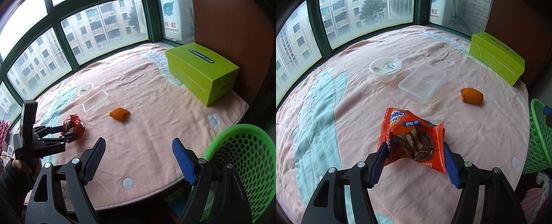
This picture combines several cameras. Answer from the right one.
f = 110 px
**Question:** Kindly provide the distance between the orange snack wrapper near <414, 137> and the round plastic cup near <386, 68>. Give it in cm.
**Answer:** 16.9 cm.

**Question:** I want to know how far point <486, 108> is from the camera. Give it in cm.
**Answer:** 18.1 cm.

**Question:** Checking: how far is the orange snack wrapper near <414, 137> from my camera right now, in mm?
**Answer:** 114 mm.

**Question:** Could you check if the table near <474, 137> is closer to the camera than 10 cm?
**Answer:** No.

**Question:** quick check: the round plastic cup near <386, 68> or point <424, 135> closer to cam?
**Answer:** Point <424, 135>.

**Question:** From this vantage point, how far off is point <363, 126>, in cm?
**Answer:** 16.1 cm.

